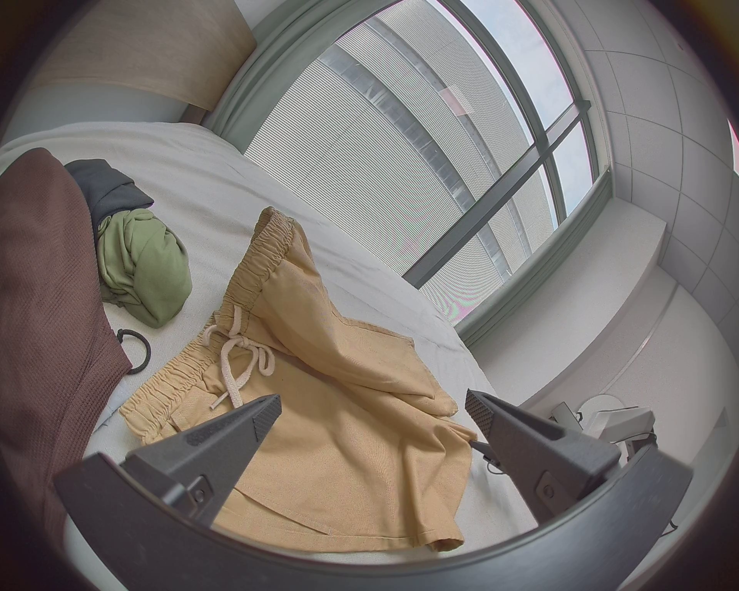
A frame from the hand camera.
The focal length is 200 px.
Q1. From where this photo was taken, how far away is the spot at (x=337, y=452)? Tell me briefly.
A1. Estimated at 17.4 centimeters.

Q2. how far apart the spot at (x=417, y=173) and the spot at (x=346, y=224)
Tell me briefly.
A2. Close to 55.4 centimeters.

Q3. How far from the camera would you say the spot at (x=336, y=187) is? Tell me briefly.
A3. It's about 105.8 centimeters away.

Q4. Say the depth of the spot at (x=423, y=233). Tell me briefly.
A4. Maybe 138.2 centimeters.

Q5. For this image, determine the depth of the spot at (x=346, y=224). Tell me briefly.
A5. I'd say 120.4 centimeters.

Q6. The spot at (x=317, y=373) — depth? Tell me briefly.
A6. 21.5 centimeters from the camera.

